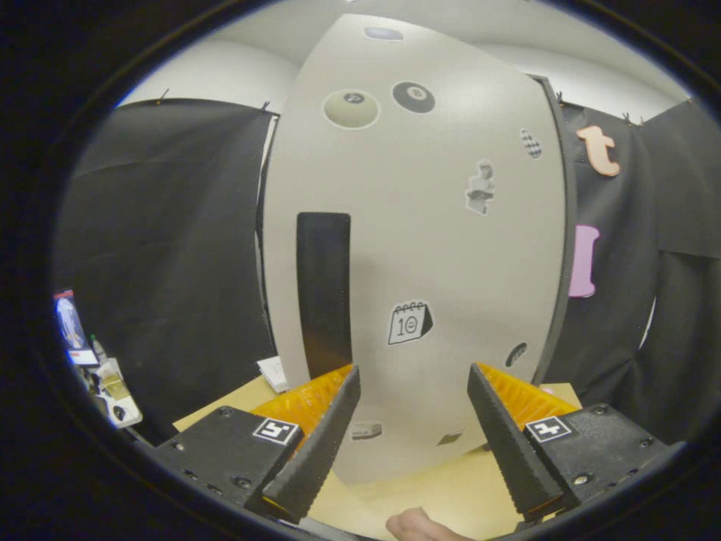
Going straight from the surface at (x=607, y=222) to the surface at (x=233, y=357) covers 1729mm.
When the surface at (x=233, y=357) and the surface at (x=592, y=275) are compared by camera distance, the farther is the surface at (x=233, y=357).
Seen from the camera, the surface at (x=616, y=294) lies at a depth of 516mm.
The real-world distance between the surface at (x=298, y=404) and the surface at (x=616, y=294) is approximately 1032mm.
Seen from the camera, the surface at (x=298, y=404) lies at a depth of 102mm.
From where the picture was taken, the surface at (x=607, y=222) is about 512mm away.
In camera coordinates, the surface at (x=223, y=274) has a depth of 1028mm.
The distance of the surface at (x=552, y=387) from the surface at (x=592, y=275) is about 479mm.
